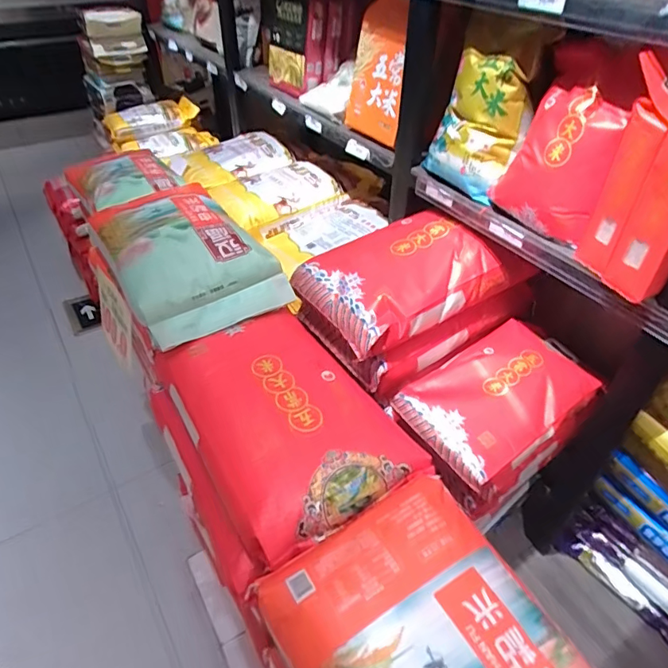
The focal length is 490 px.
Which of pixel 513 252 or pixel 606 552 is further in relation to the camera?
pixel 606 552

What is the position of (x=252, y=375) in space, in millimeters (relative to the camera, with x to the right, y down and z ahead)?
(-176, 90, 1064)

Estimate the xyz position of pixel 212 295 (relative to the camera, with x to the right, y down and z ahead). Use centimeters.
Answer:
(-29.0, -9.2, 117.6)

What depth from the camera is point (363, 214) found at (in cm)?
164.1

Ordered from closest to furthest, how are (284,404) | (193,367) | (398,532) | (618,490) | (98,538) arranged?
(398,532)
(284,404)
(193,367)
(618,490)
(98,538)

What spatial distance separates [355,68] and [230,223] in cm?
55.0

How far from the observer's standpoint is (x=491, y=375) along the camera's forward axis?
1174mm

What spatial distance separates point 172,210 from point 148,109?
1.244 metres

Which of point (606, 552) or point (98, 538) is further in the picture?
point (98, 538)

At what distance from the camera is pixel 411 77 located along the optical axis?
1184 mm

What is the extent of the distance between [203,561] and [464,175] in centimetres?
132.7

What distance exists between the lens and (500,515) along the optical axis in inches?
56.79

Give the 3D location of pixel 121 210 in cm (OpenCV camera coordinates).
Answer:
(-61.0, -35.4, 141.2)

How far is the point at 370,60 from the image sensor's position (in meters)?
1.257

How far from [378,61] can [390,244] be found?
457 millimetres

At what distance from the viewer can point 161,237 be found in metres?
1.235

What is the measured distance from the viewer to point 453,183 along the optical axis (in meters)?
1.182

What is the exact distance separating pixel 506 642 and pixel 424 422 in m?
0.506

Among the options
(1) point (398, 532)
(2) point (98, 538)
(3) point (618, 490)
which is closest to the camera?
(1) point (398, 532)

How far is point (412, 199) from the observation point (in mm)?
1356

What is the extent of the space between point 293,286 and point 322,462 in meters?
0.554

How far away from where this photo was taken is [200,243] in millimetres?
1219

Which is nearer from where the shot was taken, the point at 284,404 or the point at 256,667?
the point at 284,404
